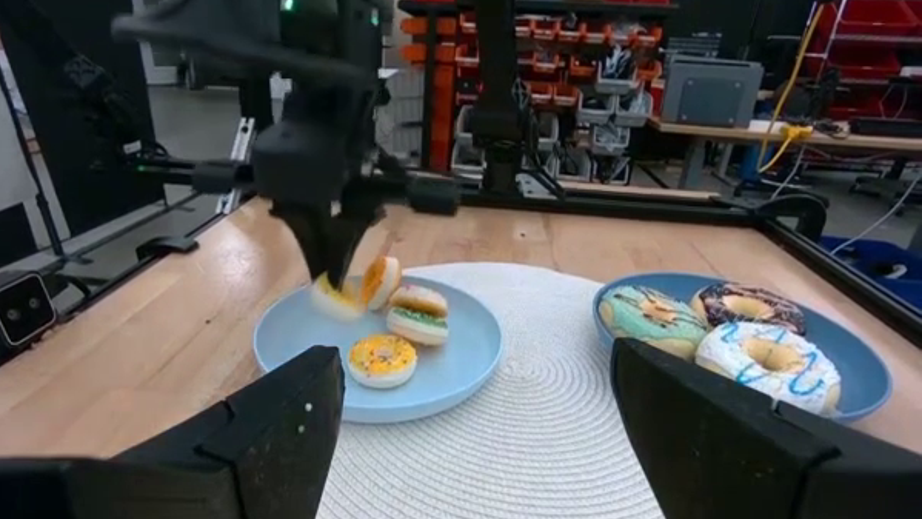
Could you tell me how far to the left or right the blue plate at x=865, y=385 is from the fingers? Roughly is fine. It's 11 inches to the right.
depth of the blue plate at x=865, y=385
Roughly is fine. Around 13 inches.
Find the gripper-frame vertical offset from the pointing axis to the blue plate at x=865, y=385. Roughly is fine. Looks like 5 inches down.
